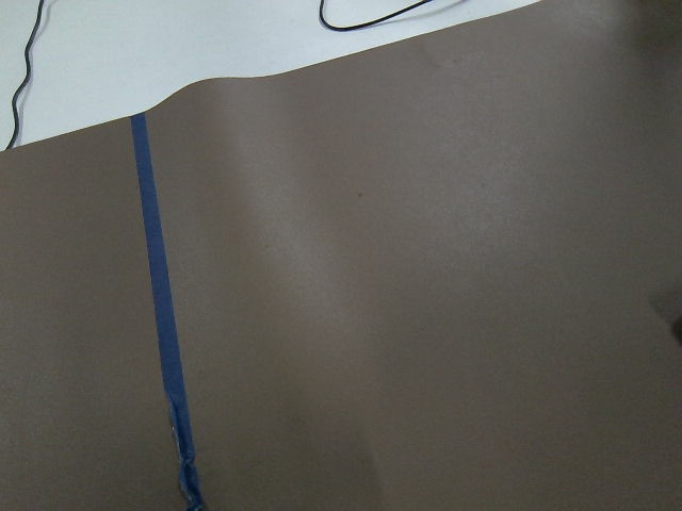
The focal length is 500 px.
Question: whats closer to the camera the surface at (43, 116) or the surface at (551, 237)
Answer: The surface at (551, 237), it seems.

Question: quick check: the surface at (341, 234) or the surface at (619, 413) closer to cam?
Answer: Should be the surface at (619, 413).

Question: Please verify whether the lens is less than 40cm from the surface at (158, 424). Yes or no?
Answer: Yes.

